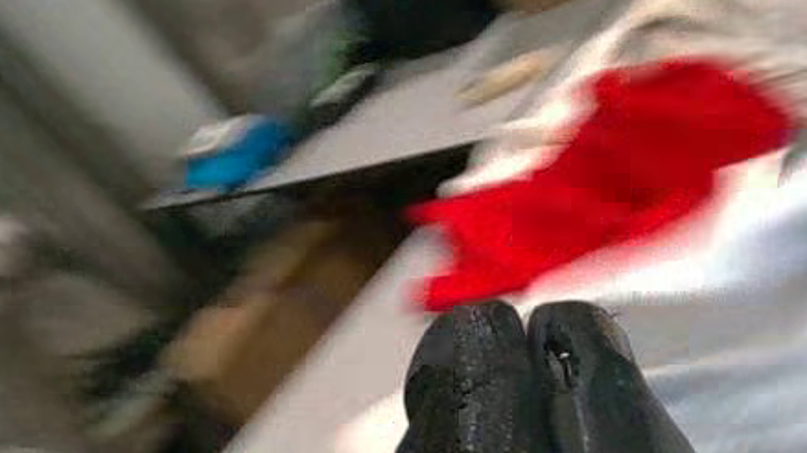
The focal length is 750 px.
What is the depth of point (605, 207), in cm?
53.6
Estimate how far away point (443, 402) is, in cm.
7.2
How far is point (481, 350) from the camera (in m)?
0.078
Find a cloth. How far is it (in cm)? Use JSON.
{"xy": [667, 124], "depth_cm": 47.7}
